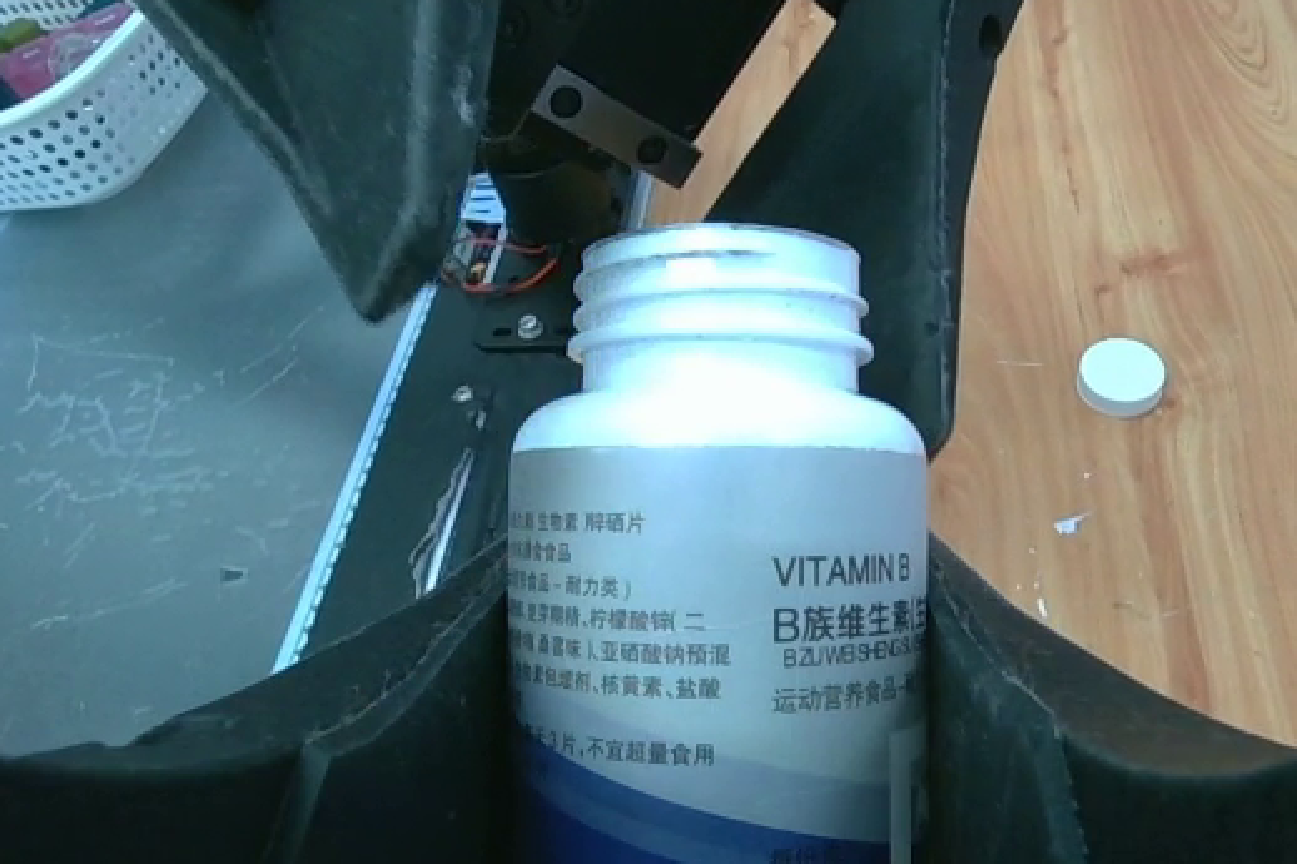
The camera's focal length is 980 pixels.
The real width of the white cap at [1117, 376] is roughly 40 millimeters.
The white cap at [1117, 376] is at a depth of 462 millimeters.
